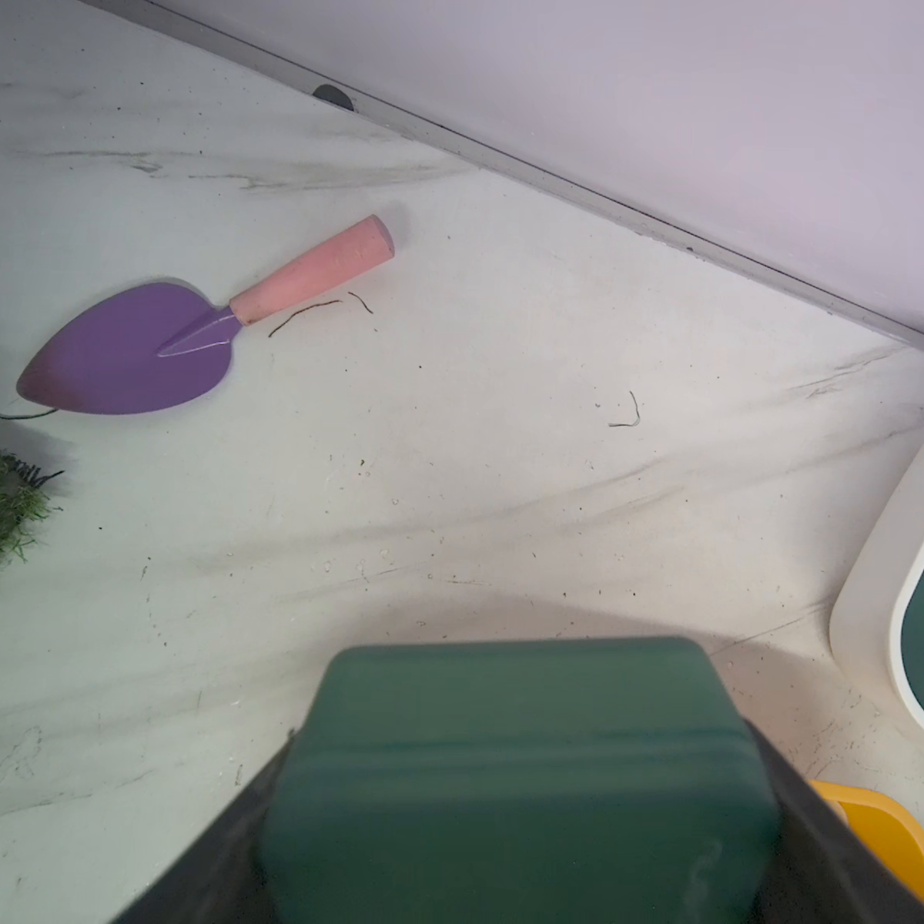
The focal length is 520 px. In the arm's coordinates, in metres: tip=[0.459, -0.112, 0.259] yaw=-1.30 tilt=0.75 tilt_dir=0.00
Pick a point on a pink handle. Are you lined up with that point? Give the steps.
Pink handle: at (316, 269)
Where the gripper would land if lowered vertically: (440, 640)
Offset right in the image ≈ -0.084 m
Offset up in the image ≈ 0.204 m
Image right, in the arm's axes = (cos(yaw), sin(yaw)) = (cos(-1.30), sin(-1.30)) = (0.267, -0.964)
Image up, in the arm's axes = (-sin(yaw), cos(yaw)) = (0.964, 0.267)
Move = offset right × image right + offset up × image up = -0.084 × (0.267, -0.964) + 0.204 × (0.964, 0.267) = (0.174, 0.135) m
Target = tip + move = (0.459, -0.112) + (0.174, 0.135) = (0.633, 0.023) m
Distance to move = √(0.174² + 0.135²) = 0.220 m
Lined up (within 0.02 m)? 0.220 ≥ 0.02, so no
